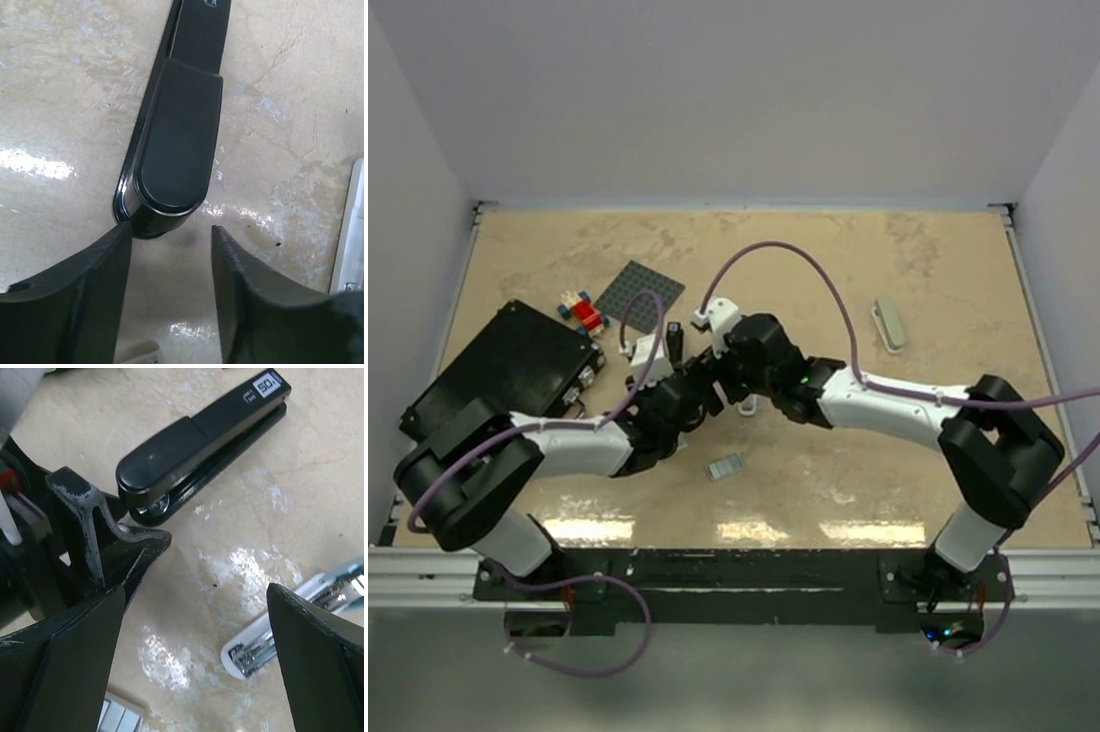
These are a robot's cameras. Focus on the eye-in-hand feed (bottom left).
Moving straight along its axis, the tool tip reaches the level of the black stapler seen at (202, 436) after 99 millimetres.
